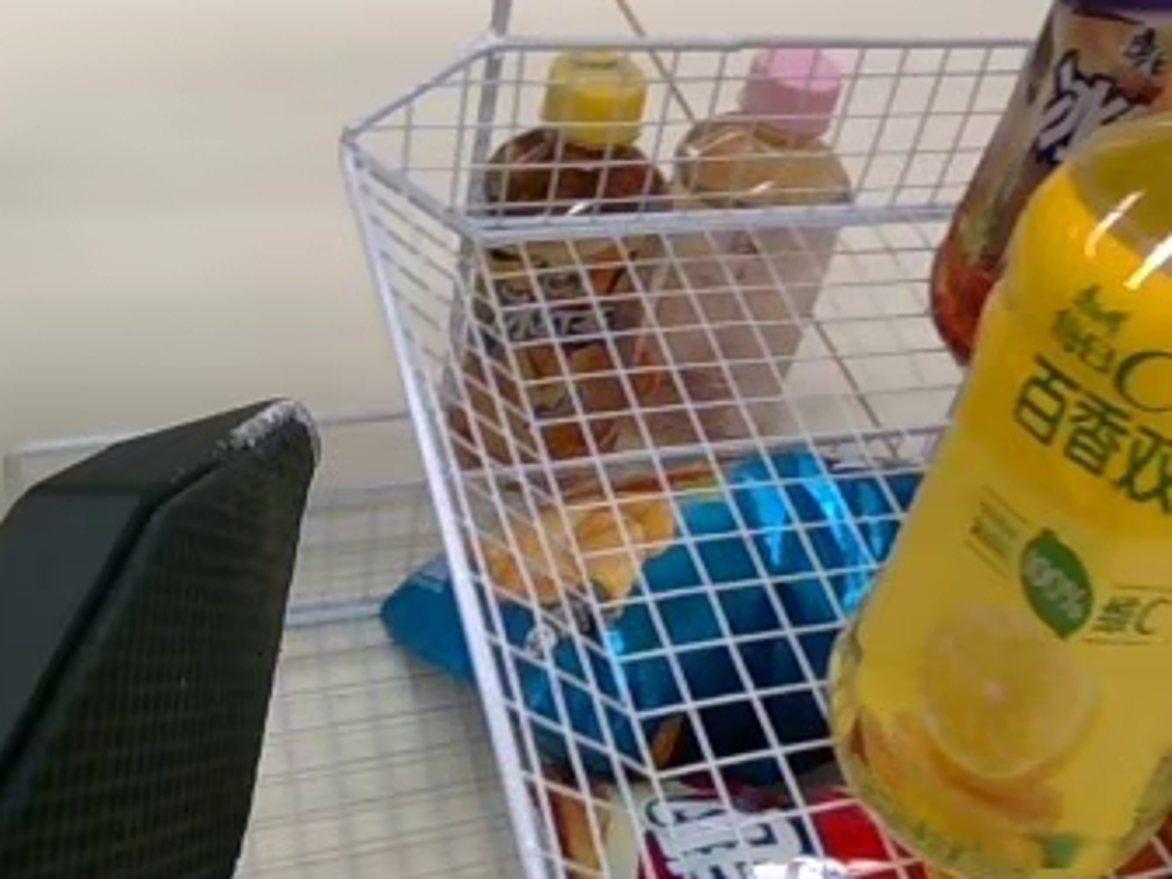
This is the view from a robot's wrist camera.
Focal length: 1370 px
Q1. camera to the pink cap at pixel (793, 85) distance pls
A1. approximately 41.8 cm

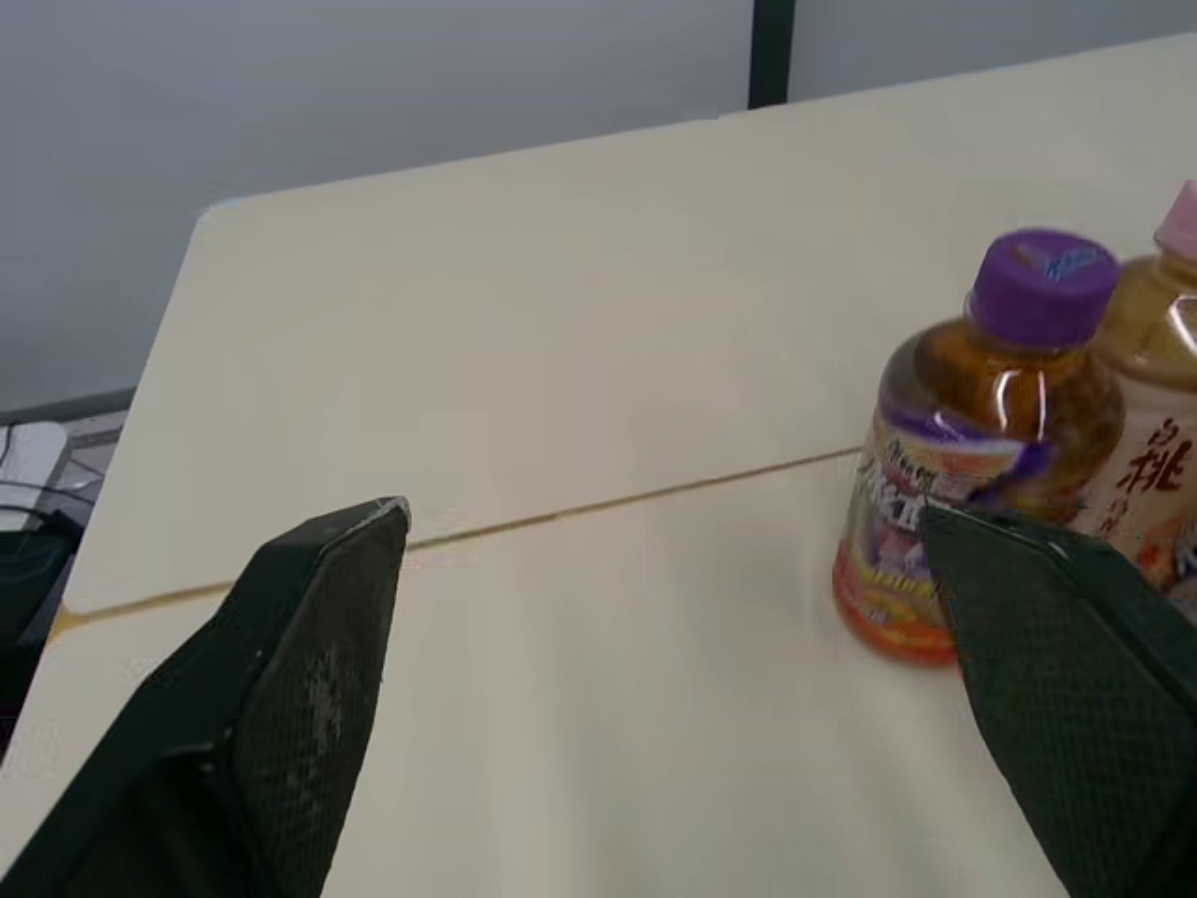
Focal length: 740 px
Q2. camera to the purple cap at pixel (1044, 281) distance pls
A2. approximately 16.8 cm

